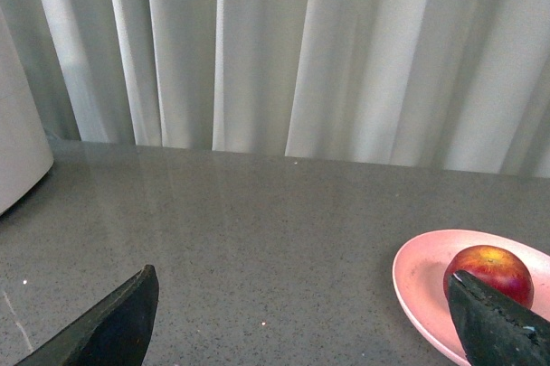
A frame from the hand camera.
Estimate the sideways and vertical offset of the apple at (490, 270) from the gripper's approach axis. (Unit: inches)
In the tool frame, pointing the fingers straight at the apple at (490, 270) calls for a shift of 8.4 inches to the right and 6.5 inches down.
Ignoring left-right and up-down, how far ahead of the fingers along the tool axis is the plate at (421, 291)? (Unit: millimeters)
236 millimeters or so.
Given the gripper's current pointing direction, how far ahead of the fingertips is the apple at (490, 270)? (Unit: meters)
Looks like 0.197 meters.
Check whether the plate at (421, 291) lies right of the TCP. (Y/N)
Y
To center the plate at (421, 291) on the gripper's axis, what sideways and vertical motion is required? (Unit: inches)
Go 6.8 inches to the right and 9.0 inches down.
